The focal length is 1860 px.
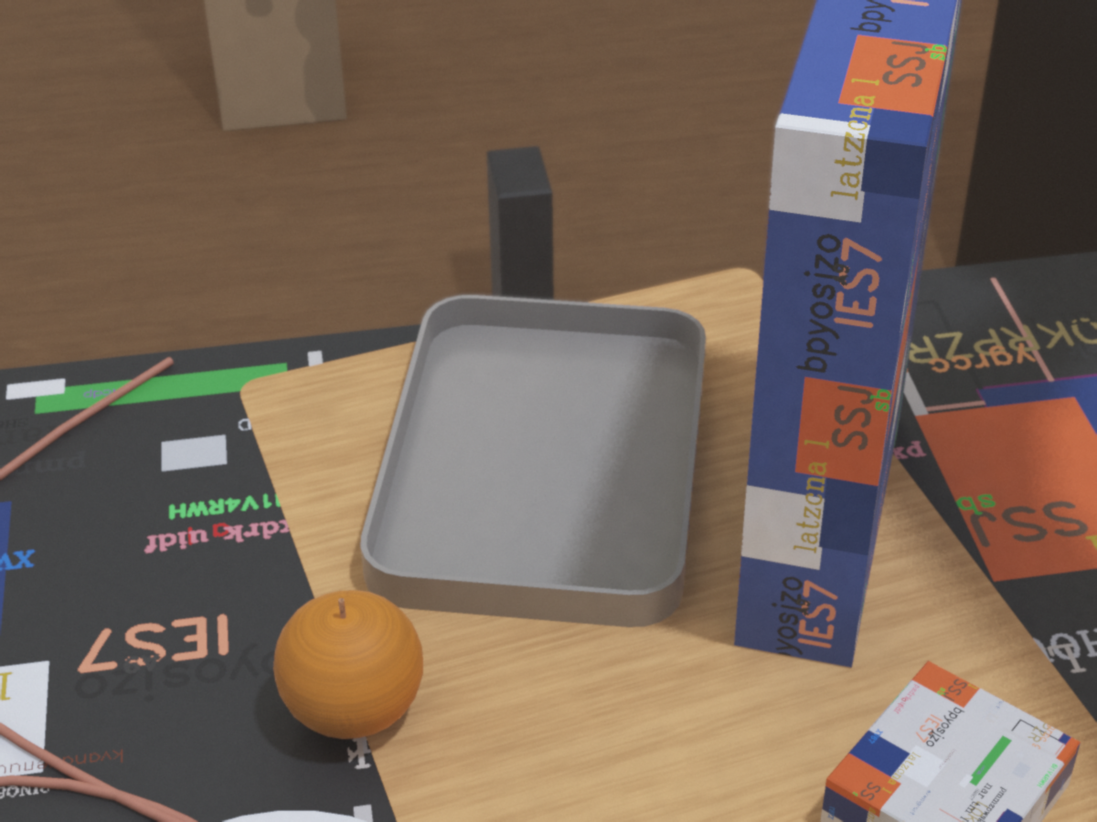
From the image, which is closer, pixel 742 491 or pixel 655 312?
pixel 742 491

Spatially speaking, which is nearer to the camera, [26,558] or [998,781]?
[998,781]

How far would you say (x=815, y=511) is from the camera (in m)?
0.782

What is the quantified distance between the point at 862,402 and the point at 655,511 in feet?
0.643

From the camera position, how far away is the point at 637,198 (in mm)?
2776

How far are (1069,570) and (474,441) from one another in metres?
0.299

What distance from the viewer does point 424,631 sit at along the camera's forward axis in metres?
0.858

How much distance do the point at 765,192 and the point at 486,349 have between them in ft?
6.018

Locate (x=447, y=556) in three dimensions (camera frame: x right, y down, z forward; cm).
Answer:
(-4.8, 7.0, 89.1)

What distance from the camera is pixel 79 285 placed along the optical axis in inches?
103.46

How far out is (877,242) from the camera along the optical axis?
688 millimetres

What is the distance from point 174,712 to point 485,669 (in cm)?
14.0

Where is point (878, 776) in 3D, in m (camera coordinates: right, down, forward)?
(0.134, 0.149, 0.755)

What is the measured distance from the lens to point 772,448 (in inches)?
30.18

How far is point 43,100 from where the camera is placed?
300.6 centimetres

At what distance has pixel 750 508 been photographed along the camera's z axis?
0.791 meters

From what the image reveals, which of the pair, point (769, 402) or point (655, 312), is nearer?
point (769, 402)
